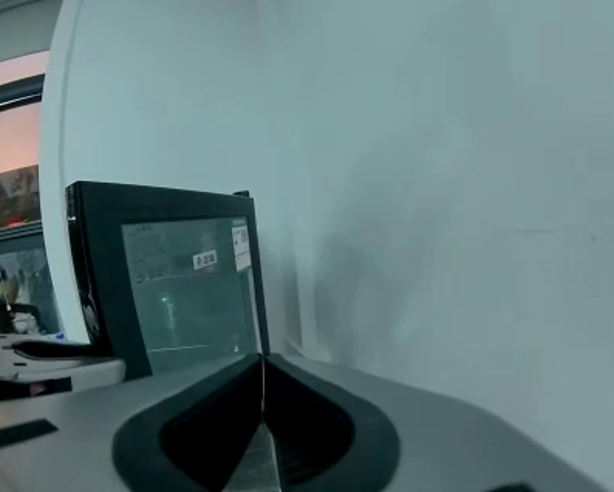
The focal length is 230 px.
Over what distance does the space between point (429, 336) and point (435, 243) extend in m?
0.243

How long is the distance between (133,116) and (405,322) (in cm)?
121.6

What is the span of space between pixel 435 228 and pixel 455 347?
0.957ft

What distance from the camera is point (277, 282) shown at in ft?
3.452

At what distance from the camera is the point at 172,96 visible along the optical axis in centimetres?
77.7

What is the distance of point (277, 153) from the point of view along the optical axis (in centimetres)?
99.3

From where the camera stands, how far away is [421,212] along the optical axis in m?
0.566

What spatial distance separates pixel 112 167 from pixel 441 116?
1079mm

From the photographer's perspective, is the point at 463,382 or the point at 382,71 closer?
the point at 463,382

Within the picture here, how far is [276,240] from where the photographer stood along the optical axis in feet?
3.415

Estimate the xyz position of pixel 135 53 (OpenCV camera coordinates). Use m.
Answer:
(-0.712, -0.855, 0.671)

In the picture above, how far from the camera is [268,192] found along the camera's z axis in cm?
101.2

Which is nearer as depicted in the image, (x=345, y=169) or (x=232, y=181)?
(x=345, y=169)

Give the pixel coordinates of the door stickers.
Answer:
(200, 260)

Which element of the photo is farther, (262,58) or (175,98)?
(262,58)

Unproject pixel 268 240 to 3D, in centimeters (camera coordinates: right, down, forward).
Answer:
(-17.0, -2.4, 102.3)

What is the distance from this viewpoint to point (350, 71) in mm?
645

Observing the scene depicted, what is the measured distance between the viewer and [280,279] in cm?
106.0
